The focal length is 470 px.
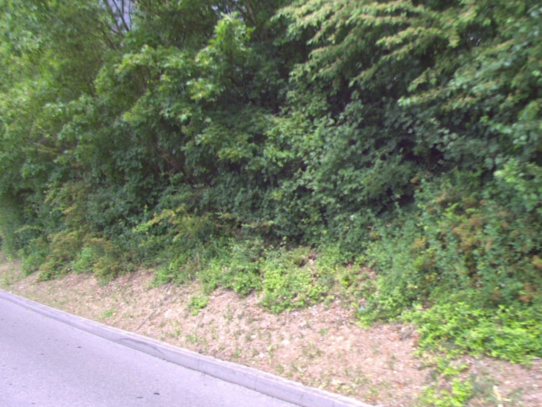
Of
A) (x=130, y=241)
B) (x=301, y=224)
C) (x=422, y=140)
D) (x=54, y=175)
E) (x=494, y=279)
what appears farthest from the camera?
(x=54, y=175)

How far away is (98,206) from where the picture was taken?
1012 centimetres

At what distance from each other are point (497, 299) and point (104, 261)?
8067 mm

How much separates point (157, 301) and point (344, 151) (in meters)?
3.76

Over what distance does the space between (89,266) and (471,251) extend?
29.2 feet

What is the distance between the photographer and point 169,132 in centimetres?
792

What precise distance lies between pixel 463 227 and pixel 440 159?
93.7 inches

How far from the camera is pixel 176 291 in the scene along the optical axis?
7.46m

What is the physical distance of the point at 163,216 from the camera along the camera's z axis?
870cm

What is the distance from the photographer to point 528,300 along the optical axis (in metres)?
3.63

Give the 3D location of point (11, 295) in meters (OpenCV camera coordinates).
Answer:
(-6.02, 2.11, 11.64)

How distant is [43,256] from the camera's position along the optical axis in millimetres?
14195

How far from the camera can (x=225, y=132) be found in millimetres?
6446

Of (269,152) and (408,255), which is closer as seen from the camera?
(408,255)

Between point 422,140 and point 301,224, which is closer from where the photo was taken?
point 422,140

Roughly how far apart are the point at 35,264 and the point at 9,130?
4.51 m

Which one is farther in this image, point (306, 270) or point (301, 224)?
point (301, 224)

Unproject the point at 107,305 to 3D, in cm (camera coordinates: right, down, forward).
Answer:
(-277, 170, 835)

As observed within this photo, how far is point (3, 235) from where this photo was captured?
20.6 meters

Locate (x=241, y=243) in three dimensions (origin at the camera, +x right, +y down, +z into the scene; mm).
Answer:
(-427, 580, 7145)

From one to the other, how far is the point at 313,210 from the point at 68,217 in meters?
8.10

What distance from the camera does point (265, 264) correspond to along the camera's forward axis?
647cm

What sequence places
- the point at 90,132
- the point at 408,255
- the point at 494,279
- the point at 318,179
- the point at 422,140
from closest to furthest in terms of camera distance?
the point at 494,279
the point at 408,255
the point at 422,140
the point at 318,179
the point at 90,132
